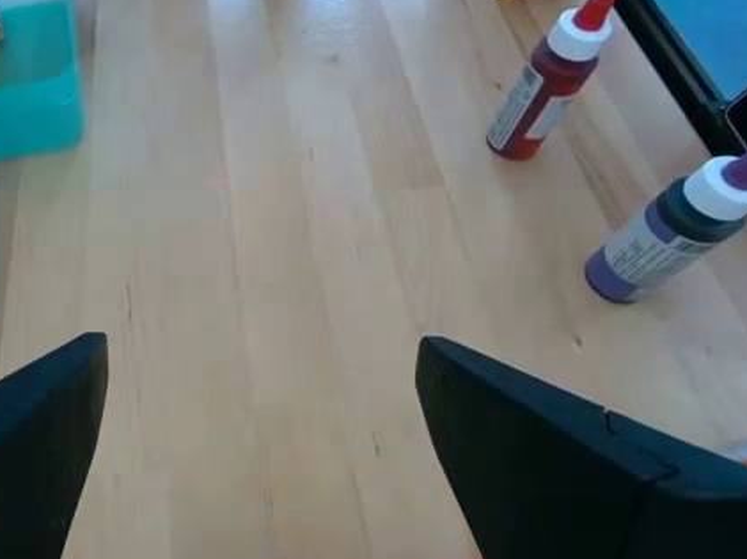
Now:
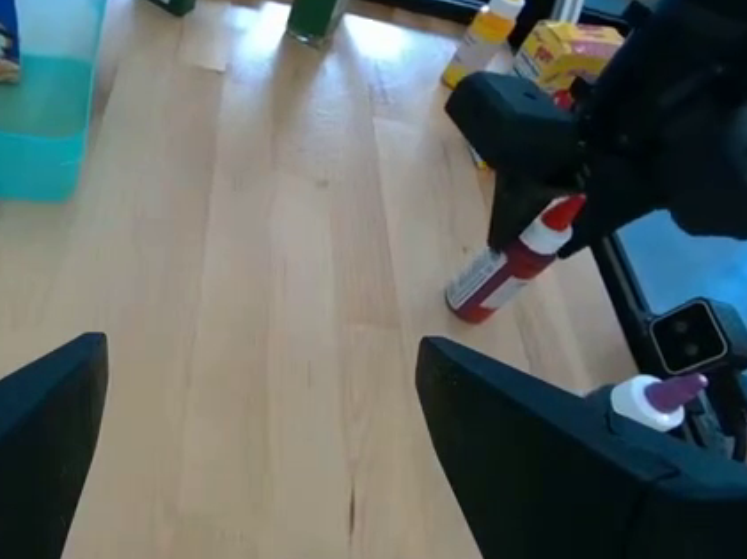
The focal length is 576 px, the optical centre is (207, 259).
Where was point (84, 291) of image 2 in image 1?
[117, 224]
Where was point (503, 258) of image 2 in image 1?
[539, 79]
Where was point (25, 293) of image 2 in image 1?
[62, 239]
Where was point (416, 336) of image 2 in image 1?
[462, 187]
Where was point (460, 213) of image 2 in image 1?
[486, 50]
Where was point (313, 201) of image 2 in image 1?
[326, 78]
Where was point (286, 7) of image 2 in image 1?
out of view
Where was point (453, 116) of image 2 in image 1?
moved
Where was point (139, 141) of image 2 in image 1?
[135, 65]
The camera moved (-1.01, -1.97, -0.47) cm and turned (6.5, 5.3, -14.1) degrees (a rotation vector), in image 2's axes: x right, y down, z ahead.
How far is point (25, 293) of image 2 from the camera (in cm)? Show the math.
Match in image 1: (62, 239)
Lens distortion: small
Without the rotation = (62, 239) rotated by (-6.5, -5.3, 14.1) degrees = (6, 262)
Disparity in y = 262 − 293 = -31 px
Pixels from centre = 262 − 259 = 3 px
Depth = (focal length × move down − pixels from centre × move ahead) ÷ disparity = (576 × (-1.97) − 3 × (-0.47)) ÷ (-31) = (-1134.72 − (-1.41)) ÷ (-31) = -1133.31 ÷ (-31) = 36.6 cm
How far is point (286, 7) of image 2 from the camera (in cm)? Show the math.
Match in image 1: out of view, so can't triangulate
Estimated depth ≈ 61.0 cm
